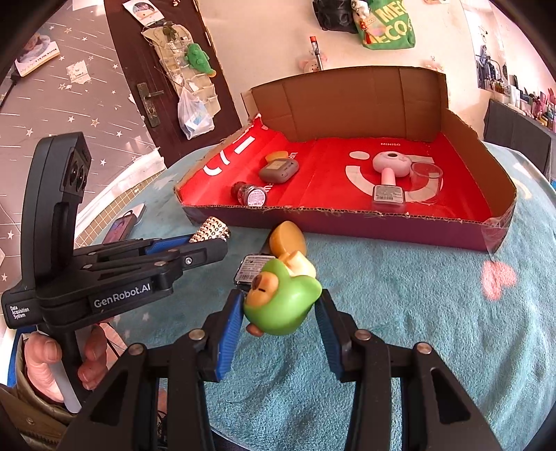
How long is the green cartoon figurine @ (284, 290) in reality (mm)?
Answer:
51
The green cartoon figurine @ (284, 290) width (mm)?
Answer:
33
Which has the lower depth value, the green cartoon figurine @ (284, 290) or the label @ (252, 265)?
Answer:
green cartoon figurine
